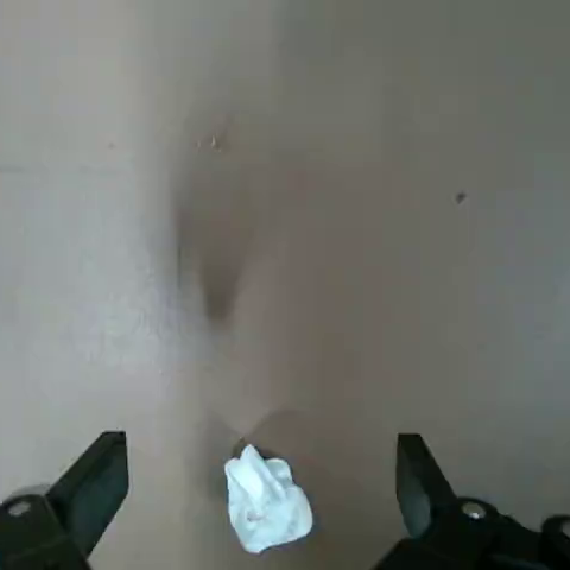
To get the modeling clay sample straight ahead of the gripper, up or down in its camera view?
Down
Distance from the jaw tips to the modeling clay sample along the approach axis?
45 mm
